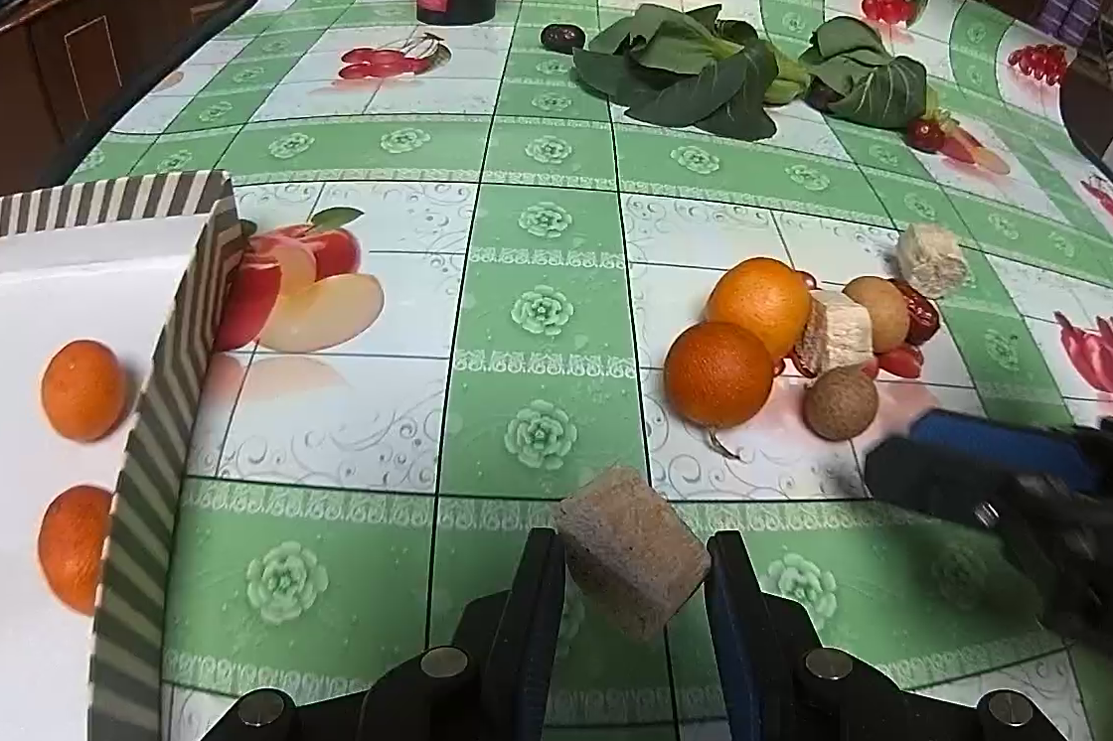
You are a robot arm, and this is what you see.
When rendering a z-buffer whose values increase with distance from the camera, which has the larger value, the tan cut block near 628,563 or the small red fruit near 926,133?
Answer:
The small red fruit.
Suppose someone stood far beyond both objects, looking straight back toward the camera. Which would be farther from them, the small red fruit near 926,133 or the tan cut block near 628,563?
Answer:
The tan cut block.
